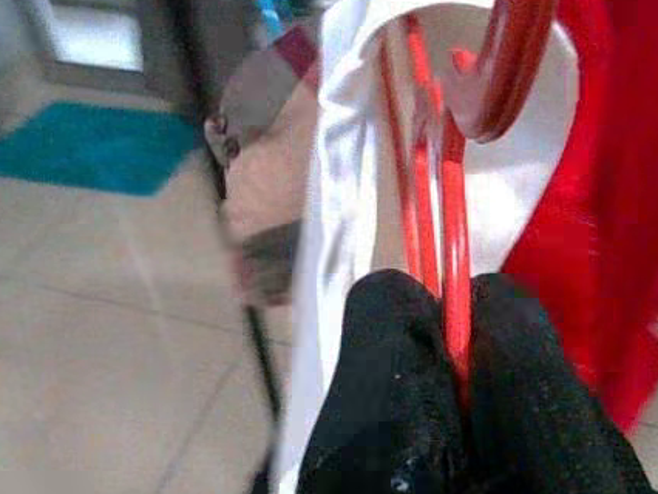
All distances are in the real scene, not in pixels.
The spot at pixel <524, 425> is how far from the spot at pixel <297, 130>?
0.252 m.
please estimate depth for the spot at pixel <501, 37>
0.060 m.
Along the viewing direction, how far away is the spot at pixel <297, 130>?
0.300 m.
